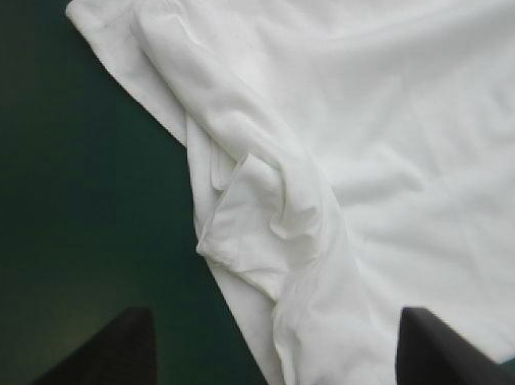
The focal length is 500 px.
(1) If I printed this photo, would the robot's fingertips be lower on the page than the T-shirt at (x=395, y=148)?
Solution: Yes.
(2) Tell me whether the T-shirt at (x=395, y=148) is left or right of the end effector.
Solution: Right.
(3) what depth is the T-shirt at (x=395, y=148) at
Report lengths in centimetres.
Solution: Approx. 30.8 cm.
